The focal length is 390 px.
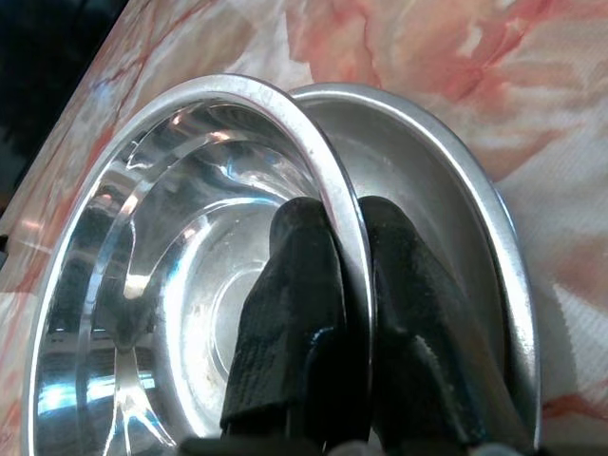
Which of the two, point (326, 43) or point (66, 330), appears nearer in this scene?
point (66, 330)

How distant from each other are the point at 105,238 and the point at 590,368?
17.2 cm

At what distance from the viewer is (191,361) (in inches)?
6.33

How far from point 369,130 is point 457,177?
0.04 meters

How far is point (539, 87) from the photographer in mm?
128

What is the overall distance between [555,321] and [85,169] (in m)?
0.48

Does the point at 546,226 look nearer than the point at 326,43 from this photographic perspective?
Yes

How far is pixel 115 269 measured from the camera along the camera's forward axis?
0.551ft

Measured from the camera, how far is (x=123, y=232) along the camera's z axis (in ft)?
0.54

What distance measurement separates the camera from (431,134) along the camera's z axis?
106 mm

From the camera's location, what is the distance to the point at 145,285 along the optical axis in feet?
0.56

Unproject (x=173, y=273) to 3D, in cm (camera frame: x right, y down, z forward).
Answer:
(-5.9, 2.2, 17.2)

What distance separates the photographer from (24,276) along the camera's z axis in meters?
0.45

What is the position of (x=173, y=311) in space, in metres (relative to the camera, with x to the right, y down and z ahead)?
(-0.058, 0.039, 0.170)

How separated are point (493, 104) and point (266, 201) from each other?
0.09 metres

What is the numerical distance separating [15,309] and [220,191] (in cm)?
40.8

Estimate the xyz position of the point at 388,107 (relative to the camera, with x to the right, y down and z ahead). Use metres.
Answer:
(0.026, -0.036, 0.119)

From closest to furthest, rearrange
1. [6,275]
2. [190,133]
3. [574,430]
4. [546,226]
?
[574,430] → [546,226] → [190,133] → [6,275]

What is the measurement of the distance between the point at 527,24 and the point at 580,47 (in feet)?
0.08

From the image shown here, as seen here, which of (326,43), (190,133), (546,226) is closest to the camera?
(546,226)

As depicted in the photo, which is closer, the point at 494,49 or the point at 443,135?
the point at 443,135

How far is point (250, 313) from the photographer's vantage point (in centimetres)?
6.3

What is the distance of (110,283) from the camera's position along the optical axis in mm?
167
